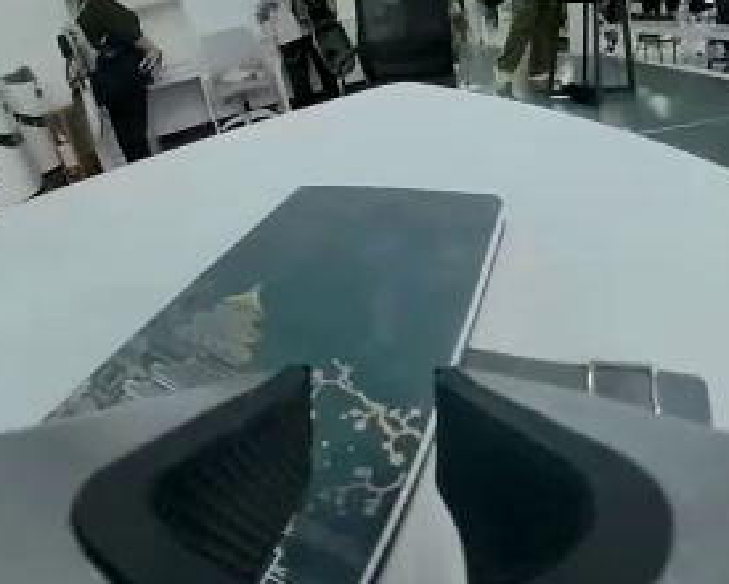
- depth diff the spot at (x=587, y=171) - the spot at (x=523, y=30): -202 cm
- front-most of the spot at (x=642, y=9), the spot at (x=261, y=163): the spot at (x=261, y=163)
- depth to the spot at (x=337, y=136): 40 cm
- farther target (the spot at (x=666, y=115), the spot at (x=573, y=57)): the spot at (x=573, y=57)
